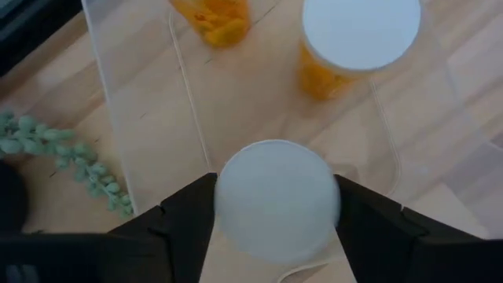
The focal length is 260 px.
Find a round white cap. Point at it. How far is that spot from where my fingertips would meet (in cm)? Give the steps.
Where the fingertips would meet: pixel (276, 188), depth ≈ 11.0 cm
Round white cap: pixel (277, 192), depth ≈ 8.7 cm
Forward = object depth - fingertip depth = 8.7 - 11.0 = -2.3 cm
Right of the fingertips ≈ -0.2 cm
Down from the fingertips ≈ -0.3 cm
Straight-line distance = √(forward² + right² + down²) = √((-2.3)² + (-0.2)² + (-0.3)²) = 2.3 cm
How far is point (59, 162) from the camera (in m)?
0.17
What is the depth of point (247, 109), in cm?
17.2
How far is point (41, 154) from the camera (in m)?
0.17
